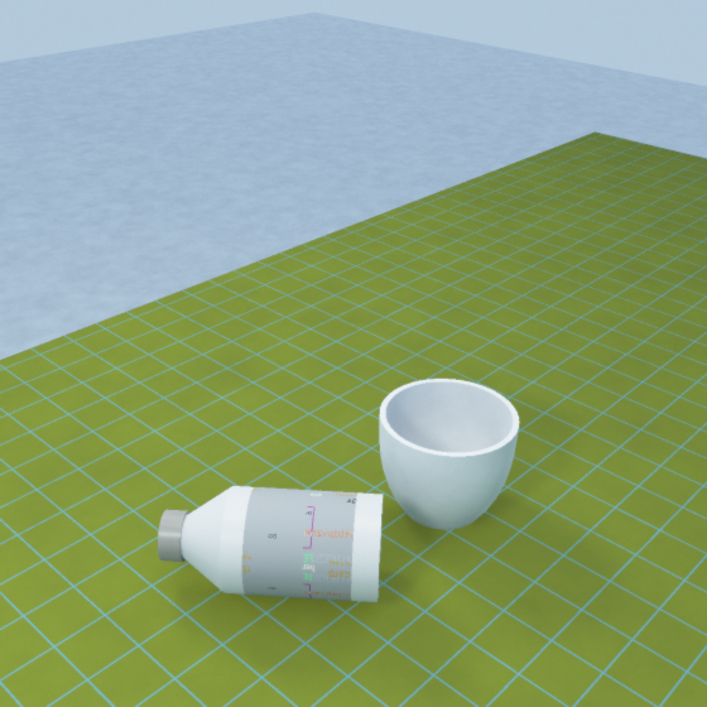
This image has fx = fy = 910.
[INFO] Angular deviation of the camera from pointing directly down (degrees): 60°
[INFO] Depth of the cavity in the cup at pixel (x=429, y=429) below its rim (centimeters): 7 centimeters
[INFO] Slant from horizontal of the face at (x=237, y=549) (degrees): 59°
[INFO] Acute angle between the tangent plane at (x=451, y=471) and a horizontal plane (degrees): 88°
